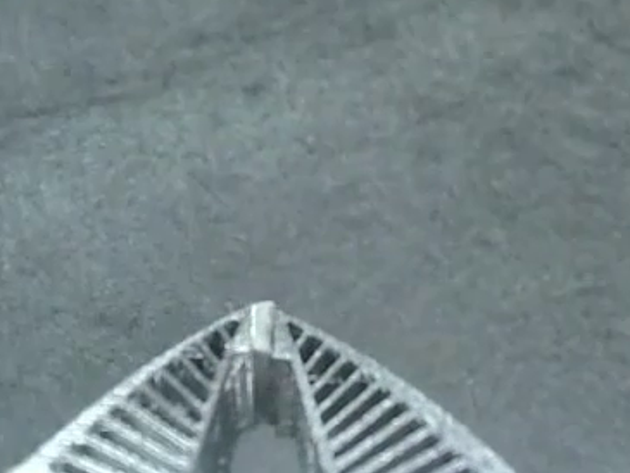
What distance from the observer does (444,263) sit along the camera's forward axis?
0.565 feet

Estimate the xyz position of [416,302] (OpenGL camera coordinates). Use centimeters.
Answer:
(2.2, -1.4, -17.1)

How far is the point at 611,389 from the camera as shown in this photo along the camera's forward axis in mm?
160

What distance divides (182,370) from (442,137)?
94mm

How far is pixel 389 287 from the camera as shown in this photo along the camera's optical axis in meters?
0.17

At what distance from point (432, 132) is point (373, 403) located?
0.296 feet

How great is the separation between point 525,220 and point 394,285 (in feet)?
0.11

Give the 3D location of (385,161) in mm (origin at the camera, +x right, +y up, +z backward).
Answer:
(16, 17, -181)

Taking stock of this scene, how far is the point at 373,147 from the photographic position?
0.599 feet

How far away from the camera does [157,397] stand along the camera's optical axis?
0.10 m

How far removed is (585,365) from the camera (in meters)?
0.16

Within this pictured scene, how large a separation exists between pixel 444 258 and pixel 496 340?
21 millimetres

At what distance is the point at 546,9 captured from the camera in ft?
0.61

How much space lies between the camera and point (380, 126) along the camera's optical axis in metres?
0.18

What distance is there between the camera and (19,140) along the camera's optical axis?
197 mm

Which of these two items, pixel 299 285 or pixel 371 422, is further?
pixel 299 285

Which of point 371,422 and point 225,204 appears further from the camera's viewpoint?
point 225,204

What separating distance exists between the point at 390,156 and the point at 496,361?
0.05 metres

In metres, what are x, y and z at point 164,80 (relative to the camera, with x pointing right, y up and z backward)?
(-0.038, 0.039, -0.196)
